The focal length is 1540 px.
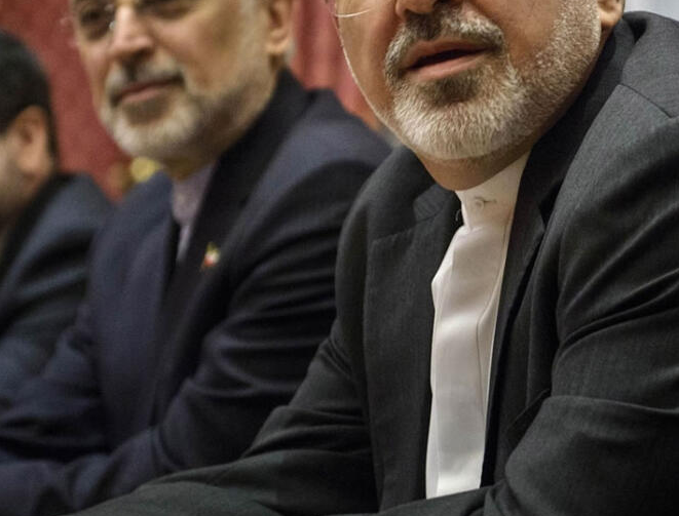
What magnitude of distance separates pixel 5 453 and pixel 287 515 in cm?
133

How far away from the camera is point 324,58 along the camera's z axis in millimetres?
4508

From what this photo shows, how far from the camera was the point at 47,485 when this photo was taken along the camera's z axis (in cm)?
279

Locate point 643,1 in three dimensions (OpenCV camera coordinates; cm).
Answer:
(86, -73, 441)

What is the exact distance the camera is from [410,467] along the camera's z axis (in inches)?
77.8

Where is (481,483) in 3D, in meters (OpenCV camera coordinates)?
(0.17, 0.26, 1.81)

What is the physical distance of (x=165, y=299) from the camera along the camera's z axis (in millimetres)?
3116

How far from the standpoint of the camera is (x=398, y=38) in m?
2.00

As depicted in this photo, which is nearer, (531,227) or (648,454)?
(648,454)

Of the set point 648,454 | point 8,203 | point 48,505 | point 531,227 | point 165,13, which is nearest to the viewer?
point 648,454

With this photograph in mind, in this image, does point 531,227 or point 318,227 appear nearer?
point 531,227

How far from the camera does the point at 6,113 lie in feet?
14.0

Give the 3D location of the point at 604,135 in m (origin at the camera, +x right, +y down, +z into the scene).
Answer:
(0.29, -0.14, 1.72)

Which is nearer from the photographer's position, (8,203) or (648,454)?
(648,454)

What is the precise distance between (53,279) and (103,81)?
2.05 ft

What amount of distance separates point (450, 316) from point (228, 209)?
1.09m

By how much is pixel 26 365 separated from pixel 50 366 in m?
0.25

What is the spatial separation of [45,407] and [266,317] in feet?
2.43

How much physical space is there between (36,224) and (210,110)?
929 millimetres

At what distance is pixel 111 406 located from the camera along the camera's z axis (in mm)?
3259

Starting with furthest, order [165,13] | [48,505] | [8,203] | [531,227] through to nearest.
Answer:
[8,203] > [165,13] > [48,505] > [531,227]

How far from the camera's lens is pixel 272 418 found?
222 centimetres

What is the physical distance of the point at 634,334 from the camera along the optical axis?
60.5 inches
